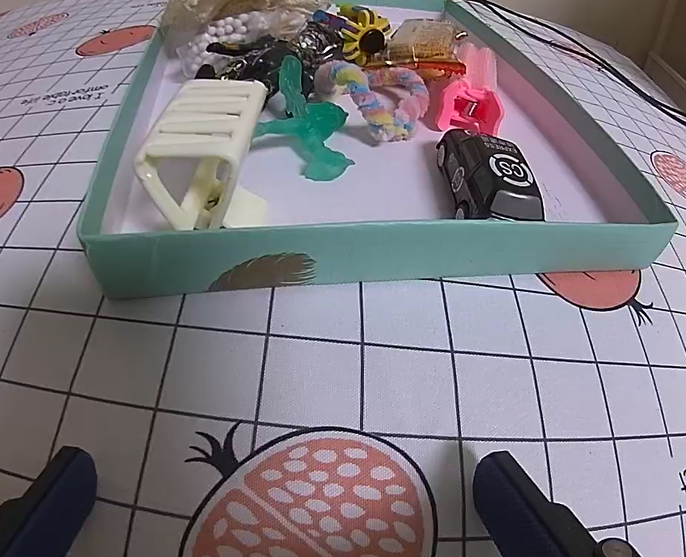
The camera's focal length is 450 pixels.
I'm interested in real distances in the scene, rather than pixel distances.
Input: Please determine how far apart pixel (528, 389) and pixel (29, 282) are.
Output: 181 mm
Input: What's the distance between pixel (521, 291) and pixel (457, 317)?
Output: 32 mm
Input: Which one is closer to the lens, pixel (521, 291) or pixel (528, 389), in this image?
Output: pixel (528, 389)
